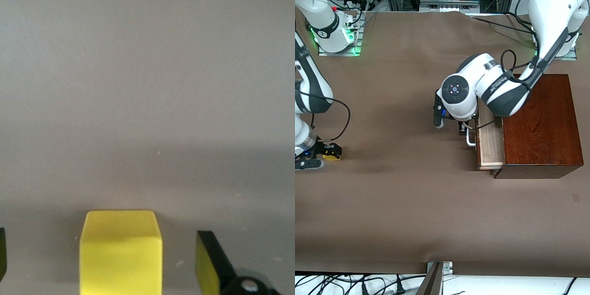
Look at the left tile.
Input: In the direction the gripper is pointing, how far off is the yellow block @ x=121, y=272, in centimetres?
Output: 2.9 centimetres
